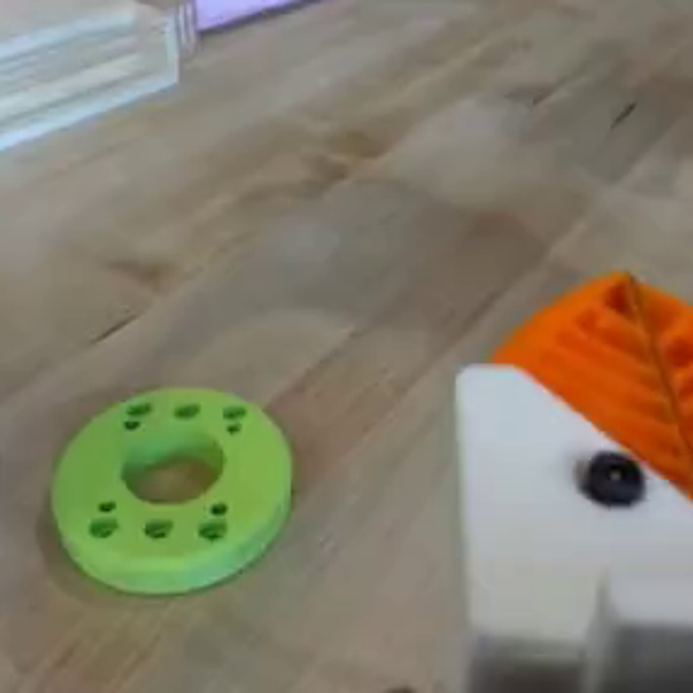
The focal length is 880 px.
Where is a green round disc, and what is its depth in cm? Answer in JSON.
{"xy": [144, 546], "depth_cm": 30.7}
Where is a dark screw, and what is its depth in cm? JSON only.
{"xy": [614, 473], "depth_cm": 12.1}
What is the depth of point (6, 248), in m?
0.474
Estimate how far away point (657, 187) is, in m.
0.577
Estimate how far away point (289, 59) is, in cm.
69.8
